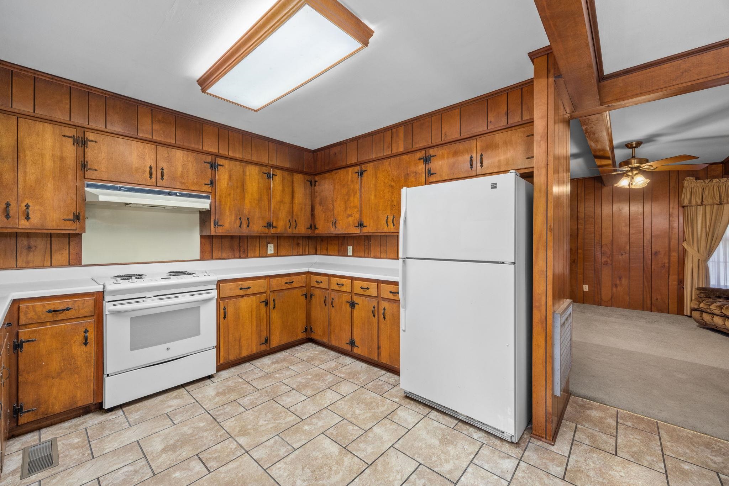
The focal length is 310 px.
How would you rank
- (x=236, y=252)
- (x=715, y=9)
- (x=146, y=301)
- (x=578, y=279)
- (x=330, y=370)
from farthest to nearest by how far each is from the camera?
(x=578, y=279) > (x=236, y=252) > (x=330, y=370) > (x=146, y=301) > (x=715, y=9)

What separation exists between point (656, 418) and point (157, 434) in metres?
3.51

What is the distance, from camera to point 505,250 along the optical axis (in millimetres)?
1960

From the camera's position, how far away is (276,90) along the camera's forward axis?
7.73 feet

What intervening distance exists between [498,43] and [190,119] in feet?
9.03

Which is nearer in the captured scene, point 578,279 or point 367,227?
point 367,227

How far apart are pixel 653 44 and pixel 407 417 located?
283cm

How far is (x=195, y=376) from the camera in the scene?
109 inches

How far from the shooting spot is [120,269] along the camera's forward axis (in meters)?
2.83

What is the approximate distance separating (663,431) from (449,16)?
9.80ft

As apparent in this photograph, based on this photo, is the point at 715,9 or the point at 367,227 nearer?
the point at 715,9

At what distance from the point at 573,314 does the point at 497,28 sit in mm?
5227

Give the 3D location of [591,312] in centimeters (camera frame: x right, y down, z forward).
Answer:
(397, 122, 545)

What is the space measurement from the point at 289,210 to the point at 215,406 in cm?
224

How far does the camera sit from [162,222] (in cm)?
312

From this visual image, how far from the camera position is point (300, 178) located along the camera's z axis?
13.3ft

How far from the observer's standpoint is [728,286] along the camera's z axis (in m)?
4.92

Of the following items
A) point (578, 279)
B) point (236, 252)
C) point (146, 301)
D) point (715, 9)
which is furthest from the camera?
point (578, 279)

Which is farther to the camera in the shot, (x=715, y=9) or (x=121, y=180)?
(x=121, y=180)

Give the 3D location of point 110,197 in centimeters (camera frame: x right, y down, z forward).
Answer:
(-204, -36, 250)

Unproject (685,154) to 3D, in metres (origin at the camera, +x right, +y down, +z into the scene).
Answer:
(4.17, -1.14, 4.05)

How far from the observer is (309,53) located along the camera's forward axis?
1.88m

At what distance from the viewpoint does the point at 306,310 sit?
12.6 feet
